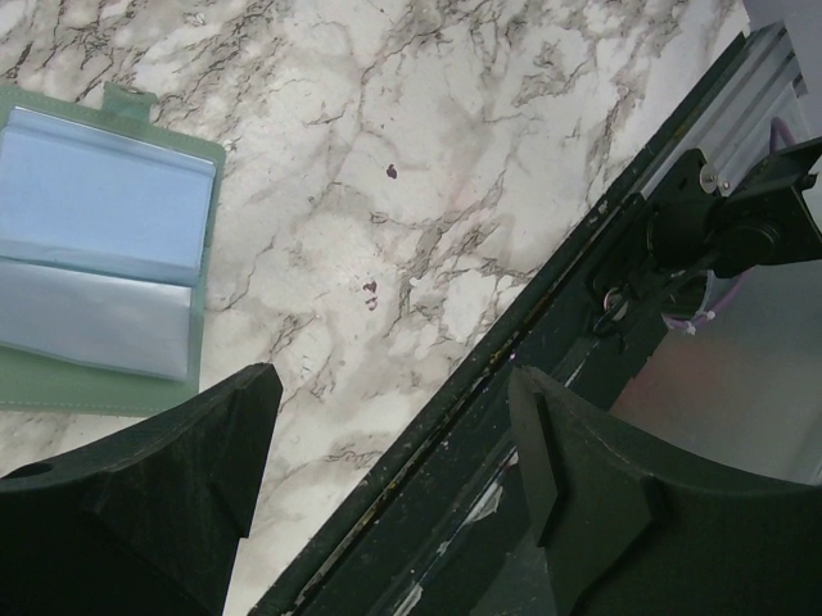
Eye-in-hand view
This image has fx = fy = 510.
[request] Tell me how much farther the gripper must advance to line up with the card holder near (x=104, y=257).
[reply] 10.7 centimeters
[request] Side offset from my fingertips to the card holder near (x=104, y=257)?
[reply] left: 15.4 centimeters
